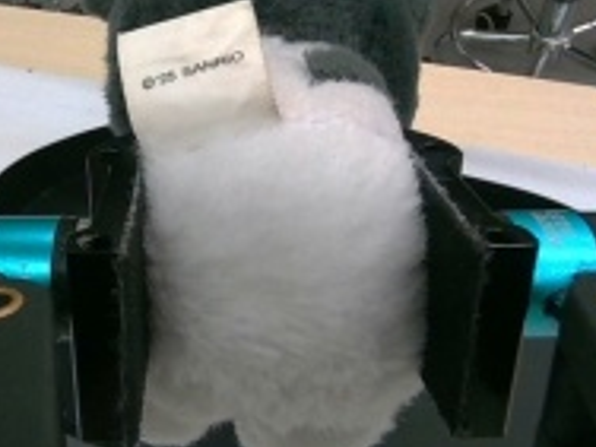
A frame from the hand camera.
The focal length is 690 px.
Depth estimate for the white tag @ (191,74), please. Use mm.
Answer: 91 millimeters
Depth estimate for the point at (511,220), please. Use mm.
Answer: 88 millimeters
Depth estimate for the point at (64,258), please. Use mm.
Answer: 78 millimeters
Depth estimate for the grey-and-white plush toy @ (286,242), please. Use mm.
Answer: 87 millimeters
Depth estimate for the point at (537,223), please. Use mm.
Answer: 89 millimeters
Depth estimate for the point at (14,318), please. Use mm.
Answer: 64 millimeters
